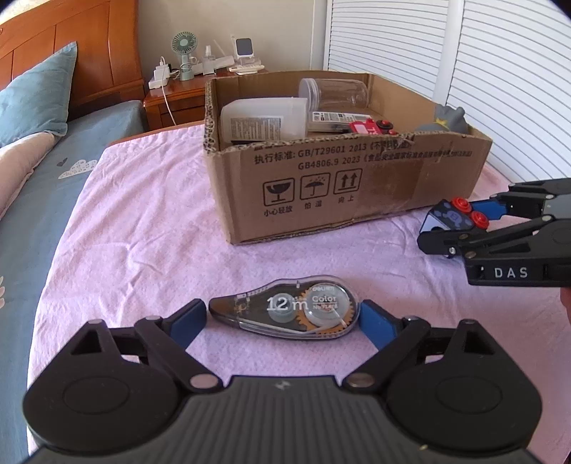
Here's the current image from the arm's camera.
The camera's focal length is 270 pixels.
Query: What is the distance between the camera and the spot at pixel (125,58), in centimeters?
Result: 68.6
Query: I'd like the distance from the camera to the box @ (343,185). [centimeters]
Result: 17.5
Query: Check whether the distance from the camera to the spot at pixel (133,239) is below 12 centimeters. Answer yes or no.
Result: No.
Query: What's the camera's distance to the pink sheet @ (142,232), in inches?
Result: 7.9
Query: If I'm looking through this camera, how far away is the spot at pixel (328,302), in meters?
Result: 0.145
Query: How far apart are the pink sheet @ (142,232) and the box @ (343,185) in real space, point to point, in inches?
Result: 6.4
